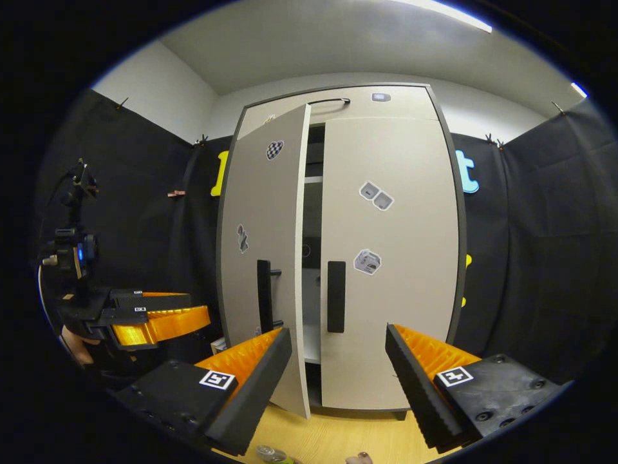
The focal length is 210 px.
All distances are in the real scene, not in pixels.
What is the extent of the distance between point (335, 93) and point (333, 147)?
0.258m

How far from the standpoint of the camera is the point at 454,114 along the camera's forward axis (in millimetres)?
873

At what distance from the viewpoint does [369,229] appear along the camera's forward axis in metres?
0.309

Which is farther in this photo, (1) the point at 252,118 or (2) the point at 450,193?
(1) the point at 252,118

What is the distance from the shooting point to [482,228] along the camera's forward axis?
747 mm

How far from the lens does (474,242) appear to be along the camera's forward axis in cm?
76.1

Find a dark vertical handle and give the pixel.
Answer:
[266, 296]

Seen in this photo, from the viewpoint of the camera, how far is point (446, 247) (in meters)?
0.271

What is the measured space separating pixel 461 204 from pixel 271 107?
1.797 ft

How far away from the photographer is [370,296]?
0.299 meters

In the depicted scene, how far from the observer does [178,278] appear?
3.074 feet

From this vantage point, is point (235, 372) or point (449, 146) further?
point (449, 146)

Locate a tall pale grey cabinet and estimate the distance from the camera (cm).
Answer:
[340, 252], 31.8 cm

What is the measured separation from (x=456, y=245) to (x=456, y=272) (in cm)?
5.0

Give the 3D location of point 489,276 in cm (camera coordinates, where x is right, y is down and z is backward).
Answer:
(89.5, 25.0, -71.3)

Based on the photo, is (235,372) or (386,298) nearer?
(235,372)

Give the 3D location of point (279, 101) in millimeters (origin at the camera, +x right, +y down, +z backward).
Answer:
(-100, -425, -480)

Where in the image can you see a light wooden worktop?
[340,437]

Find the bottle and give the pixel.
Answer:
[271,455]

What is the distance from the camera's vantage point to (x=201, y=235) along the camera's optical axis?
98.2cm

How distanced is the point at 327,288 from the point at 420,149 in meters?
0.313
